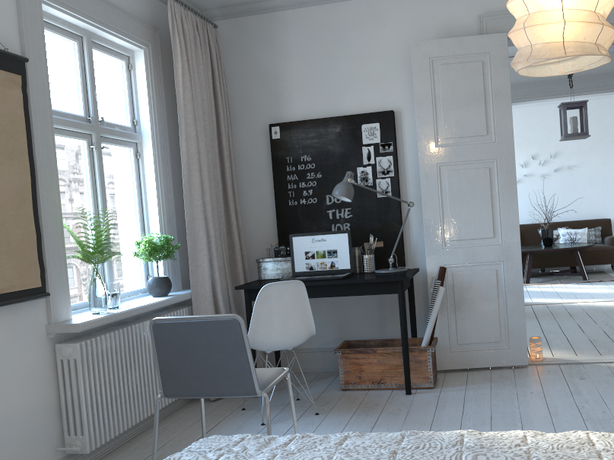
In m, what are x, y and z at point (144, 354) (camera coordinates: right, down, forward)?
(-0.93, 0.71, 3.87)

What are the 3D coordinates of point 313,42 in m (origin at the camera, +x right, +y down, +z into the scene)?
(0.05, -1.40, 5.09)

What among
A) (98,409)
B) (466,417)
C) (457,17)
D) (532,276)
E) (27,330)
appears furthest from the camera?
(532,276)

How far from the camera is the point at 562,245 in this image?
10.1 m

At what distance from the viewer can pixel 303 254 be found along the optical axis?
4763mm

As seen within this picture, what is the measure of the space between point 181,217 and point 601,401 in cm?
297

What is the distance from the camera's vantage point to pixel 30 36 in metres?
3.33

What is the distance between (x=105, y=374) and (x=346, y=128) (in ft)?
8.18

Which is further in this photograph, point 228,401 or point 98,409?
point 228,401

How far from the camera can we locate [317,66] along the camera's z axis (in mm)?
5089

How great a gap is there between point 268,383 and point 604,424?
176cm

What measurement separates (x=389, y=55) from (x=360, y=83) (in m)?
0.29

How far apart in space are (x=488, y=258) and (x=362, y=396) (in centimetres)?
132

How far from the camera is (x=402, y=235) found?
4904 mm

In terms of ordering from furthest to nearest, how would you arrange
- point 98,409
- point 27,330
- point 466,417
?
1. point 466,417
2. point 98,409
3. point 27,330

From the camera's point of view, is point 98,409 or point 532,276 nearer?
point 98,409

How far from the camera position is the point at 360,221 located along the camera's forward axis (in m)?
4.98

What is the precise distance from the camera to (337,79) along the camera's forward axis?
505 centimetres

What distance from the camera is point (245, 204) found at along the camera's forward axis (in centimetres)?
527

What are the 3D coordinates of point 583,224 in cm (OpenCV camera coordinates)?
(454, -9, 1092)

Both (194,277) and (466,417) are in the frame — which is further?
(194,277)

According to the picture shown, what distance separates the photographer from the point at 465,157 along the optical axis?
470 centimetres

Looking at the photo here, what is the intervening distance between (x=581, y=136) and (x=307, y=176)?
2.56m
